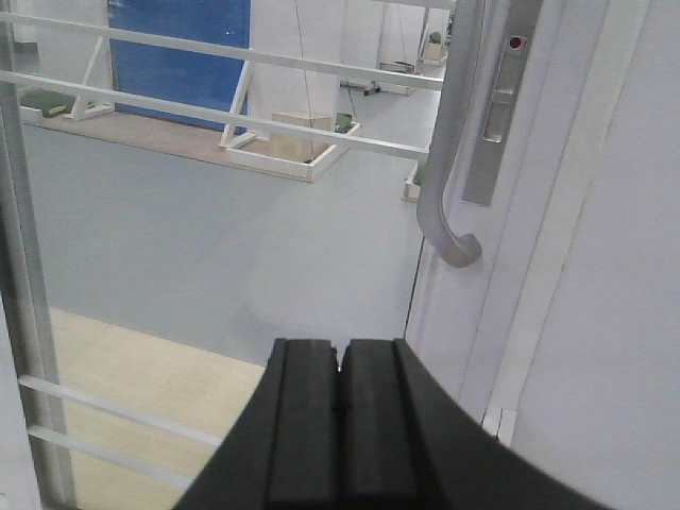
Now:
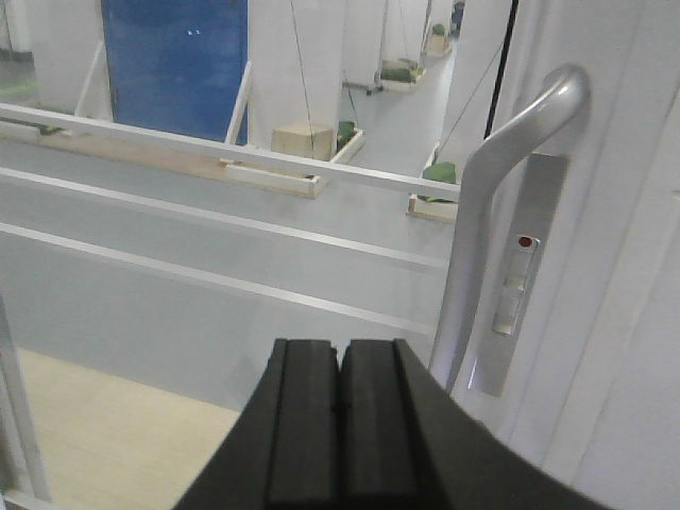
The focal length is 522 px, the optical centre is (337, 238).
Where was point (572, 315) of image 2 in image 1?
[554, 116]
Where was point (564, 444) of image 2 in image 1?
[547, 255]
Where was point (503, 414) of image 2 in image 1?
[492, 227]
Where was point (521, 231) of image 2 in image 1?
[511, 32]
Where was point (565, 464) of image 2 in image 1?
[547, 278]
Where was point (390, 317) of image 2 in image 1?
[393, 139]
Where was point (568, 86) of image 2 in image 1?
out of view
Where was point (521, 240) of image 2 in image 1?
[511, 42]
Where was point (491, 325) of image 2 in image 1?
[483, 133]
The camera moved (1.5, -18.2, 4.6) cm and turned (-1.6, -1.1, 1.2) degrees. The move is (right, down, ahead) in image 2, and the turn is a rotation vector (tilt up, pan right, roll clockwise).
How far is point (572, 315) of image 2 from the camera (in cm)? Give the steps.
In image 1: (554, 116)
Lens distortion: small
With the camera's turn undone = (554, 116) rotated by (1.6, 1.1, -1.2) degrees = (565, 95)
Shift in y = 95 - 315 = -220 px
Pixels from centre = 95 - 238 = -143 px
Depth = (focal length * move down - pixels from centre * move ahead) / shift = (522 * (-18.2) - (-143) * 4.6) / (-220) = (-9500.4 - (-657.8)) / (-220) = -8842.6 / (-220) = 40.2 cm
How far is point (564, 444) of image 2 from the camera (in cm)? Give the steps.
In image 1: (547, 255)
Lens distortion: small
With the camera's turn undone = (547, 255) rotated by (1.6, 1.1, -1.2) degrees = (559, 236)
Shift in y = 236 - 444 = -208 px
Pixels from centre = 236 - 238 = -2 px
Depth = (focal length * move down - pixels from centre * move ahead) / shift = (522 * (-18.2) - (-2) * 4.6) / (-208) = (-9500.4 - (-9.2)) / (-208) = -9491.2 / (-208) = 45.6 cm
